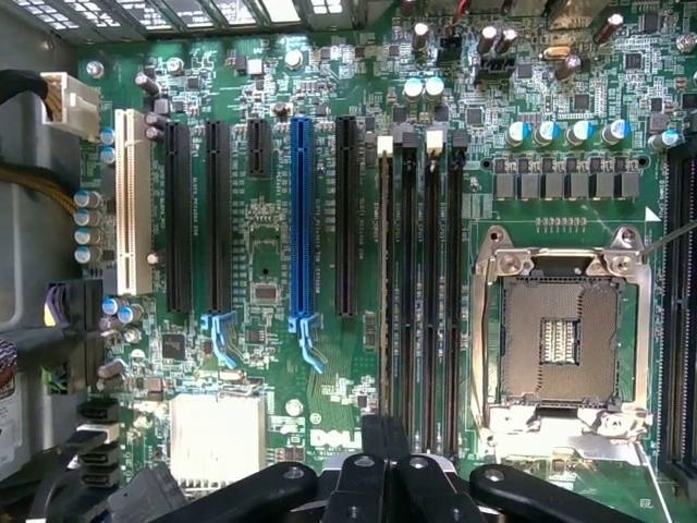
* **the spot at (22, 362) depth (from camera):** 14.8 cm
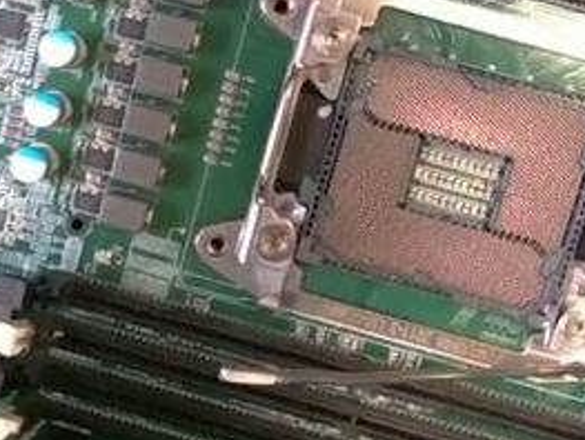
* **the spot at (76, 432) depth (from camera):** 19.5 cm
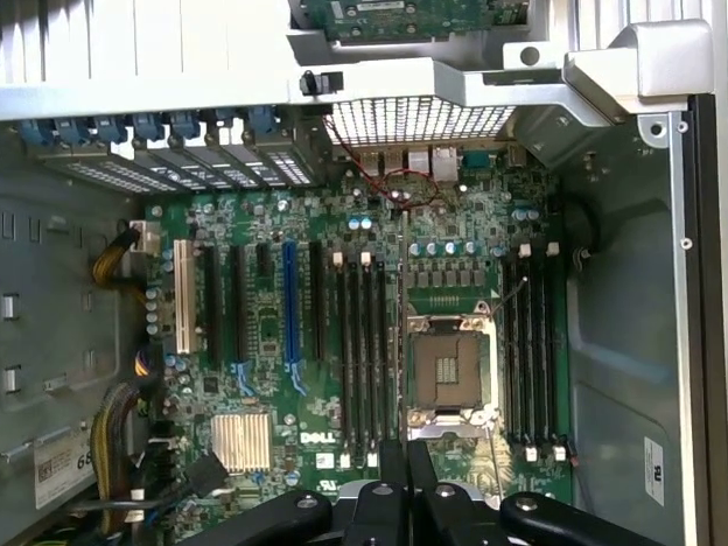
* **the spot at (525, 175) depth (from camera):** 34.9 cm
